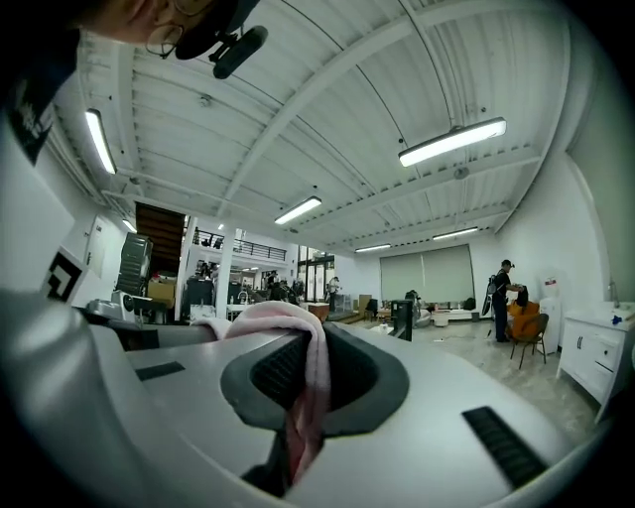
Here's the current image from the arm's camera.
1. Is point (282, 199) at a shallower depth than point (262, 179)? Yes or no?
No
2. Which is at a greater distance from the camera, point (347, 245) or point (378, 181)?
Point (347, 245)
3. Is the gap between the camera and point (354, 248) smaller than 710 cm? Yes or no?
Yes
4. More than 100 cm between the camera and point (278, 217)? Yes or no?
Yes
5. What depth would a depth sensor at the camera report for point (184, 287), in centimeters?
283 cm
